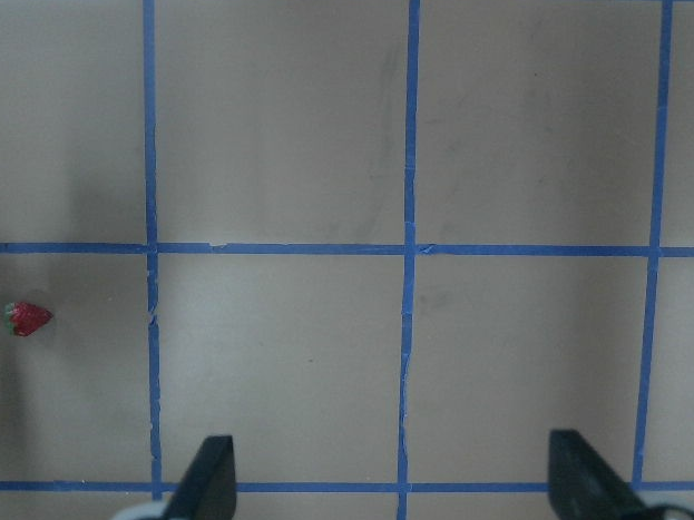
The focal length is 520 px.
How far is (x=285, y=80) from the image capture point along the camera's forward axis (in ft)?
1.559

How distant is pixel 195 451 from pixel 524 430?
0.322 metres

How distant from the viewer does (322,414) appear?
1.653 feet

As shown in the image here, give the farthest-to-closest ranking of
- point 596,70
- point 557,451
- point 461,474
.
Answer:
point 461,474 → point 596,70 → point 557,451

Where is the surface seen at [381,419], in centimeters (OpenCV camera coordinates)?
(3.4, 15.6, 50.5)

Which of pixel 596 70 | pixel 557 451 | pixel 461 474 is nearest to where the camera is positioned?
pixel 557 451

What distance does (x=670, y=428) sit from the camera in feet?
1.670

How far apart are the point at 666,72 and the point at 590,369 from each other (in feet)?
0.946

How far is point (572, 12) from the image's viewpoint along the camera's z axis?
472mm

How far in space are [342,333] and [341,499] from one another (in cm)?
16.7

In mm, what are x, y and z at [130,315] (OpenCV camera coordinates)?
(-206, 53, 493)

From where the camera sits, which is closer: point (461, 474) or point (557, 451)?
point (557, 451)

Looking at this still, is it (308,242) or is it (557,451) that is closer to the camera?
(557,451)

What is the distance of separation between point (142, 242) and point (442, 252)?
284mm

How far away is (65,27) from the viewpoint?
1.537 feet

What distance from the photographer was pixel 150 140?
47.9cm

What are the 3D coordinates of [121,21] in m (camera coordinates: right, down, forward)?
(-0.204, -0.217, 0.469)

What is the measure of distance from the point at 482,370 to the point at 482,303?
0.066 metres

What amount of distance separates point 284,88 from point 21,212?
0.272 metres

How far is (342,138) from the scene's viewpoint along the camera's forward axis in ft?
1.577

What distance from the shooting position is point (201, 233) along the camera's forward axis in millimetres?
487

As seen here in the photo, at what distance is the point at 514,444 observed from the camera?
1.669ft
